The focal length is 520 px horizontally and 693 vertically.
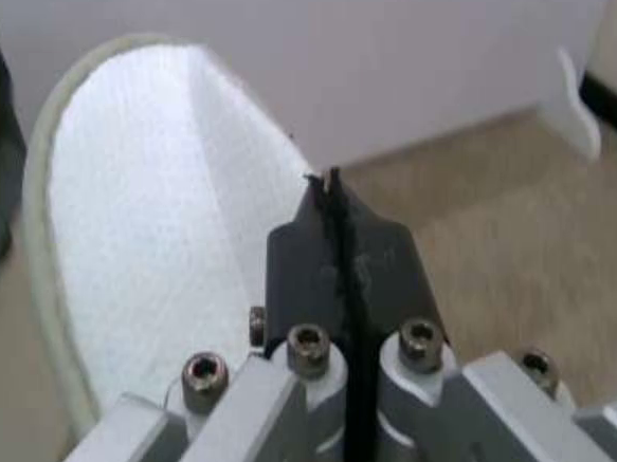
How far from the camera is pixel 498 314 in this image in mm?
761

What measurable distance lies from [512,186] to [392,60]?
31.6 centimetres

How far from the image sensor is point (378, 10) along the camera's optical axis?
29.57 inches

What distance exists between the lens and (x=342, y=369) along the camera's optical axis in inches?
3.61

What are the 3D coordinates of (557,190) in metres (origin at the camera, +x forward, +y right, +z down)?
(0.957, 0.449, -0.056)

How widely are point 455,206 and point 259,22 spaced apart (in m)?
0.43

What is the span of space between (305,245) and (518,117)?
40.89 inches

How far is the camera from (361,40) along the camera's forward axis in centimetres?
76.3

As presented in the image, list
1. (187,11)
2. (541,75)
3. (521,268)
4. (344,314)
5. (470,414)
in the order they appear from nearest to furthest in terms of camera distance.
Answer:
(470,414) < (344,314) < (187,11) < (521,268) < (541,75)

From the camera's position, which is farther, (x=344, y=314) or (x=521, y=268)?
(x=521, y=268)

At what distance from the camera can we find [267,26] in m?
0.68

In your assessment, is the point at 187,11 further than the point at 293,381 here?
Yes

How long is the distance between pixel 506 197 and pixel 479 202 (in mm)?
53

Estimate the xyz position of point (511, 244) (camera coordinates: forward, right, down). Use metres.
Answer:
(0.858, 0.329, 0.016)

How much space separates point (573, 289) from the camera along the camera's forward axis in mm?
806

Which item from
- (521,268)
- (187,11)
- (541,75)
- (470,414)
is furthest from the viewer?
(541,75)

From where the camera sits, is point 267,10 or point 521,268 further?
point 521,268

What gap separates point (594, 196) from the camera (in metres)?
0.95

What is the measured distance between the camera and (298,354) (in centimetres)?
8.9

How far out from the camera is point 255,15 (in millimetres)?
665

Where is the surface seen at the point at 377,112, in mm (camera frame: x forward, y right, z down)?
(843, 110, -145)

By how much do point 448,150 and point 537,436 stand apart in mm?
986

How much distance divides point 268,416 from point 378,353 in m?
0.03
